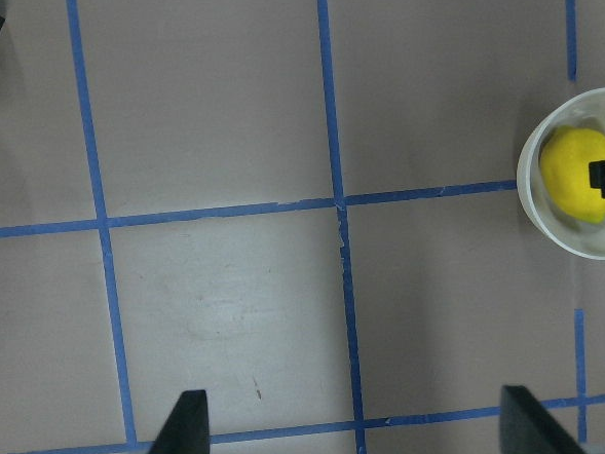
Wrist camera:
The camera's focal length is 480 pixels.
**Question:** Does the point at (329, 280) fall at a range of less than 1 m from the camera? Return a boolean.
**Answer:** True

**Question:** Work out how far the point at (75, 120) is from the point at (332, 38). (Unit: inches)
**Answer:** Best guess: 10.4 in.

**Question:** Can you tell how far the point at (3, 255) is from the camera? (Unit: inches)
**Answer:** Roughly 19.2 in.

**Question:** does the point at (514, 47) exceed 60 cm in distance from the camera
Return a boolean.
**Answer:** False

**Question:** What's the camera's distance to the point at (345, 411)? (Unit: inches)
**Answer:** About 19.9 in from the camera.

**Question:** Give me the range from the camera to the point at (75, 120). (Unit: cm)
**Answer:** It's roughly 47.4 cm from the lens.

